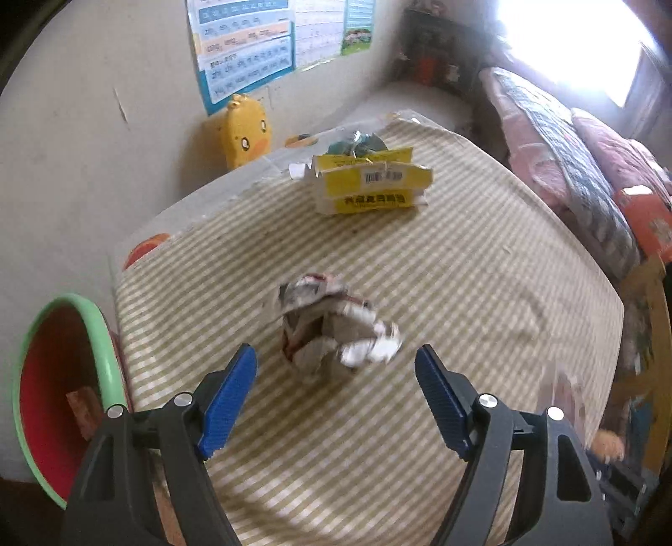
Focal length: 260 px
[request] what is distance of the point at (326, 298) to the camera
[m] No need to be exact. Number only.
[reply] 0.13
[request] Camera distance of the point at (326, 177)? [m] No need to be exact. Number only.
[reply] 0.20
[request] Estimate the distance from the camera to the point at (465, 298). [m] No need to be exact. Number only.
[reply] 0.21
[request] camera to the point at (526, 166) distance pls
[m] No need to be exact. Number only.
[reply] 0.40
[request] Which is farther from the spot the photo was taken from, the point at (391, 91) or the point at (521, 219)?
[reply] point at (391, 91)
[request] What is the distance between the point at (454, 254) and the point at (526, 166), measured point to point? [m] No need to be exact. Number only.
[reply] 0.41
